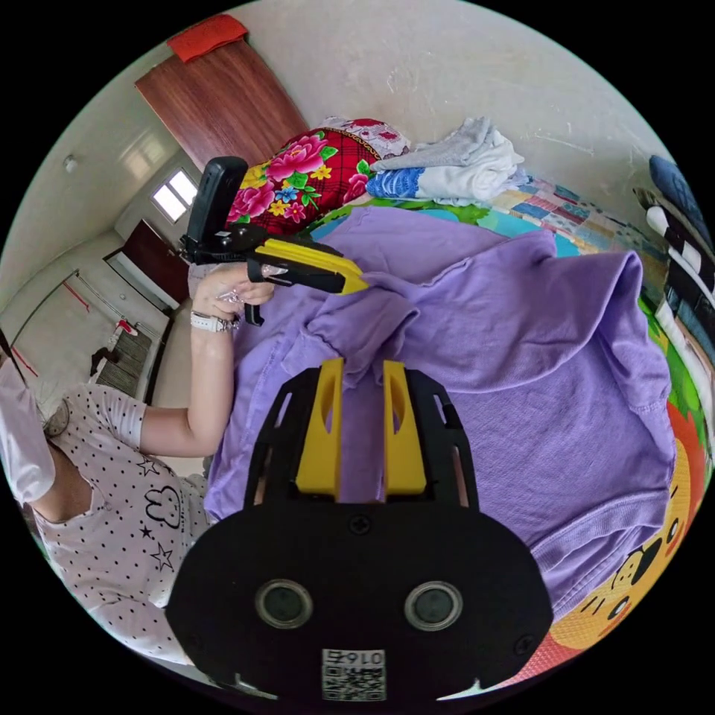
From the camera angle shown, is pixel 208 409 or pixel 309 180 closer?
pixel 208 409

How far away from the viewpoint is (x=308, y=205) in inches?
24.07

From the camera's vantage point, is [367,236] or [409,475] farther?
[367,236]

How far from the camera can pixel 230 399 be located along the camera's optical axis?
1.054 feet

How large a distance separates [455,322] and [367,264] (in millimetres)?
212

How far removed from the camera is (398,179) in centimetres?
43.9

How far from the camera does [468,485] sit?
0.192 feet

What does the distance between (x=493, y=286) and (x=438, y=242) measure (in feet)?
0.521

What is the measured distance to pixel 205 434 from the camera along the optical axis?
302 millimetres

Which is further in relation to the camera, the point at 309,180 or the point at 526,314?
the point at 309,180

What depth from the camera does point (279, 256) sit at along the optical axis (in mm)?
167

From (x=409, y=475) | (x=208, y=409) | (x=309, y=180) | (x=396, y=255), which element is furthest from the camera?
(x=309, y=180)

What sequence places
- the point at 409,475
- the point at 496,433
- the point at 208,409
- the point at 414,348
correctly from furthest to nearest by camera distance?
the point at 208,409 > the point at 414,348 > the point at 496,433 > the point at 409,475

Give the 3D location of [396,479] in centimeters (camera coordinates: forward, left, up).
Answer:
(6.1, -1.2, -3.7)

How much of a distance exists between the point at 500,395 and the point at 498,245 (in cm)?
23.3

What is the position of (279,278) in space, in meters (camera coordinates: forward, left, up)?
(0.172, 0.072, 0.077)

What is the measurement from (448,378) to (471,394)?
2.9cm

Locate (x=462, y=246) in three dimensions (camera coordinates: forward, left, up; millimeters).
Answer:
(302, -177, 201)

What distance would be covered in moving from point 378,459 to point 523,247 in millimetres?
341

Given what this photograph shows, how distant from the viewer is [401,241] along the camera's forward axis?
1.222ft

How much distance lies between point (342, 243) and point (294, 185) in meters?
0.468

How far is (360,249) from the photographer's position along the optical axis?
15.77 inches

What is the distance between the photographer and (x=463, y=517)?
44 millimetres
